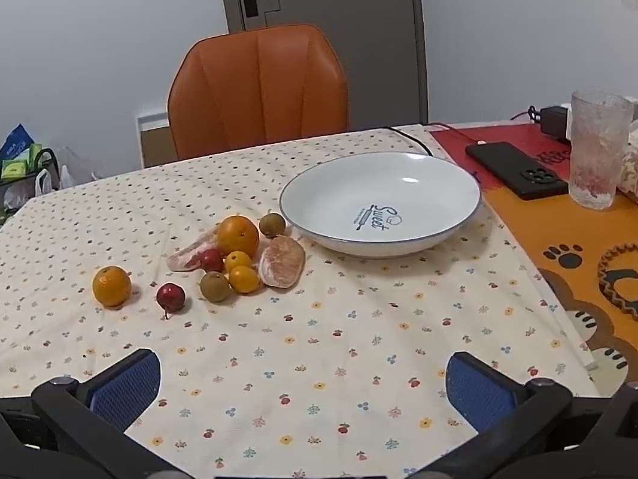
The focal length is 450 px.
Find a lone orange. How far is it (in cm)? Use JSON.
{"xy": [111, 286], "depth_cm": 40.0}
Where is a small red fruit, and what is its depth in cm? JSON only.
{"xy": [170, 297], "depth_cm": 38.5}
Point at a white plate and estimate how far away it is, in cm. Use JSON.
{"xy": [459, 190], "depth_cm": 45.7}
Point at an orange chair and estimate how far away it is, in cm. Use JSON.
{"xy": [259, 89], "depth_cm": 117.1}
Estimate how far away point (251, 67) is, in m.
1.150
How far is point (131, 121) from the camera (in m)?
2.016
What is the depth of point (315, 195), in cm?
50.9
